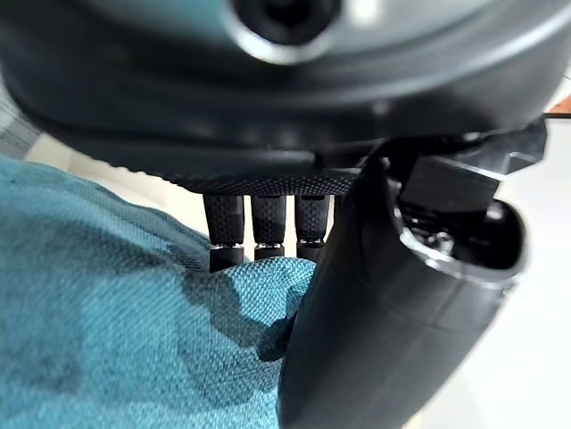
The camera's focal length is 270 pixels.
The camera is separated from the point at (435,78) by five centimetres.
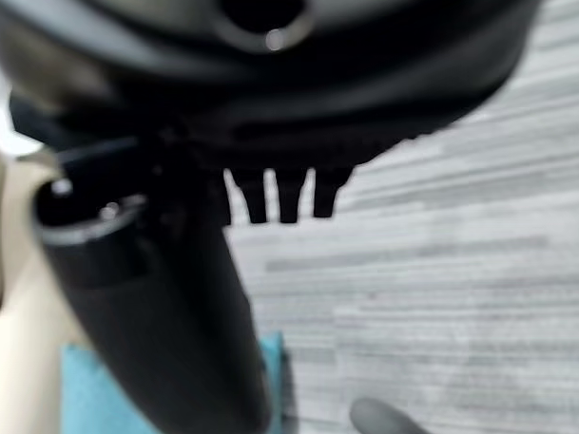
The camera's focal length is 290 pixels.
The camera is separated from the point at (467,230) by sixty-five centimetres.
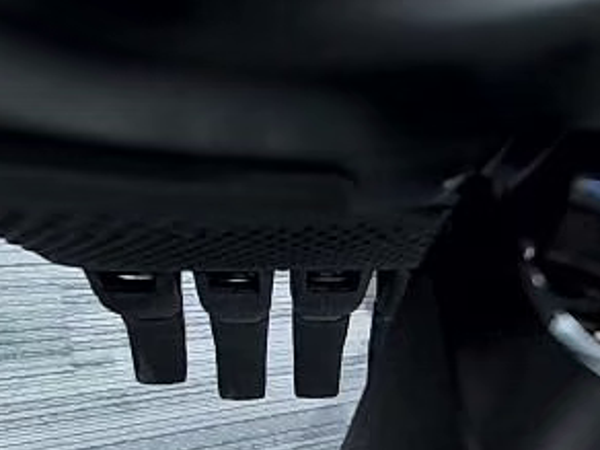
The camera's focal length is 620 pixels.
The camera is separated from the point at (161,118) by six centimetres.
